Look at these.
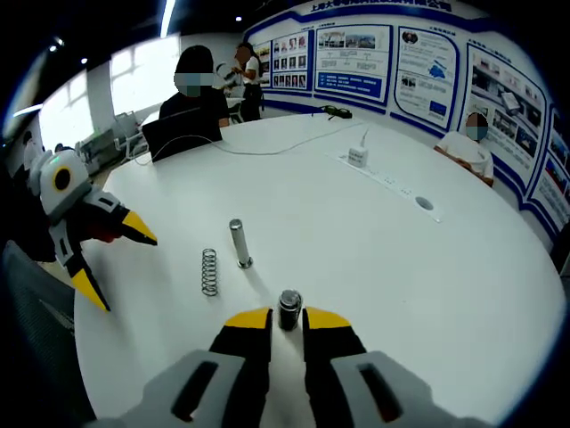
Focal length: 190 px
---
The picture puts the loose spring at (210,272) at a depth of 7.2 inches.
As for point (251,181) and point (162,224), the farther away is point (251,181).
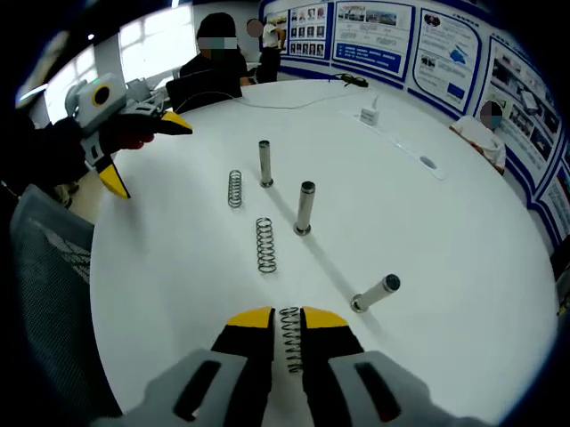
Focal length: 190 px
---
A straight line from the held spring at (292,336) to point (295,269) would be 2.3 inches long.
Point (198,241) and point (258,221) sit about 2.6 inches from each other.
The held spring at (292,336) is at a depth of 4.9 inches.
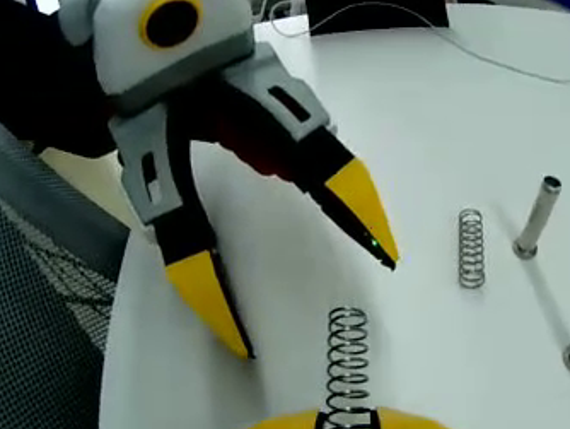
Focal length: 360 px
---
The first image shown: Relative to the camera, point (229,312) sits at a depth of 6.0 inches.
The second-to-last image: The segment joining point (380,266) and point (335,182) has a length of 4.7 inches.
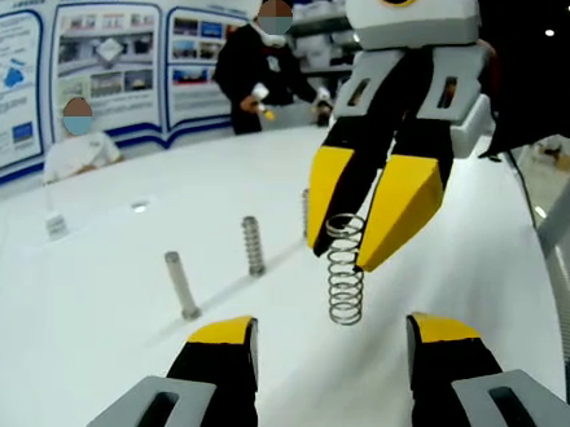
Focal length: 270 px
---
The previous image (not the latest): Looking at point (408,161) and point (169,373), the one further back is point (408,161).
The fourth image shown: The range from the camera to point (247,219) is 9.5 inches.
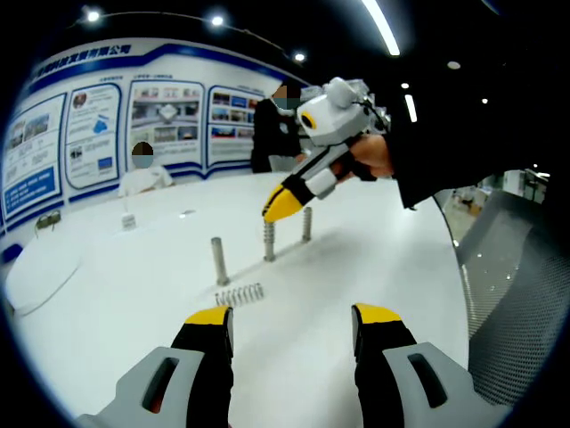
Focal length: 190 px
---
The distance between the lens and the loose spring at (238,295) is 7.6 inches.
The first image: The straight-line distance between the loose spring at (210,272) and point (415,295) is 8.9 inches.
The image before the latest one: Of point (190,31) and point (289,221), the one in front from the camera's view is point (289,221).
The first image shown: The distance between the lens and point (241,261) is 7.3 inches.
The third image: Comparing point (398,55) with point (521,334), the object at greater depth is point (398,55).
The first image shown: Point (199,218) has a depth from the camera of 9.7 inches.
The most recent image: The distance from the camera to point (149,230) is 13.3 inches.
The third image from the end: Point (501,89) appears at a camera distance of 12.9 inches.
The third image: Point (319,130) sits 6.3 inches from the camera.
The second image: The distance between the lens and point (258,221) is 7.1 inches.
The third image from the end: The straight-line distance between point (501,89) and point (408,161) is 7.0 inches.
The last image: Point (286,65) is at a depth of 99.6 inches.
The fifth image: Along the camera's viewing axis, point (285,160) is 58.6 inches out.
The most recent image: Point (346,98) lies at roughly 7.0 inches from the camera.
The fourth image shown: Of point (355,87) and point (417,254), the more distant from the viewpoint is point (417,254).
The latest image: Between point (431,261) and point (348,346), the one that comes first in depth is point (348,346).
